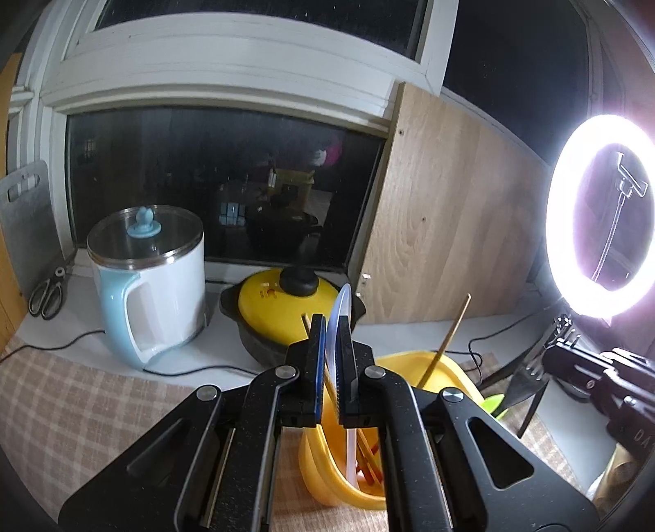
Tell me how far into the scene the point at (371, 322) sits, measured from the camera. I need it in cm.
The depth is 45 cm.
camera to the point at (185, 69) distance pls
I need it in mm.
233 mm or so.
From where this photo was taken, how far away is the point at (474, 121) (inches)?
Depth: 14 in.
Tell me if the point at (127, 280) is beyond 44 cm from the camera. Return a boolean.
false
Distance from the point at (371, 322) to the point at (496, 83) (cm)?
About 61 cm.
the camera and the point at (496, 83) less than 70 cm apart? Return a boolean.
true
